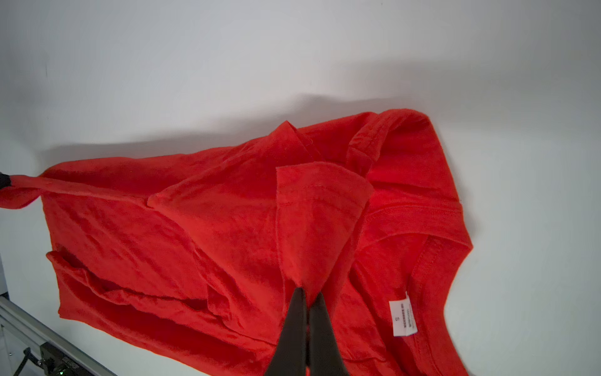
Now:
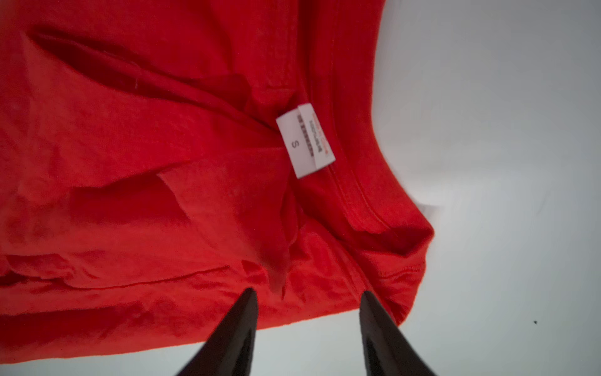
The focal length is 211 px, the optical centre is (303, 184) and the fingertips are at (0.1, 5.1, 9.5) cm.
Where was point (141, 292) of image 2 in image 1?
[260, 346]
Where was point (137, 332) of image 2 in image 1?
[249, 374]
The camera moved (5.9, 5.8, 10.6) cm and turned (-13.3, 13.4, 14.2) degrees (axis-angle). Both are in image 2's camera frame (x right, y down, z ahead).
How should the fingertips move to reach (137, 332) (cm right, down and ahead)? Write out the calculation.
Same point in image 1: (249, 374)
Lens distortion: small
With the camera's turn undone = (249, 374) rotated by (13.3, -13.4, -14.2) degrees = (246, 319)
Disparity in x = 246 - 137 = 109 px
Pixels from centre = 246 - 303 = -57 px
Depth = (focal length * move right - pixels from centre * move ahead) / disparity = (211 * 5.9 - (-57) * 10.6) / 109 = (1244.9 - (-604.2)) / 109 = 1849.1 / 109 = 17.0 cm
Right of the camera: about -13.4 cm
Down from the camera: about 11.2 cm
From the fingertips = (right, down, depth) - fingertips = (-13.4, 11.2, 17.0) - (0.1, 5.1, 9.5) = (-13.5, 6.1, 7.5) cm
Would the fingertips close on that exact spot? no
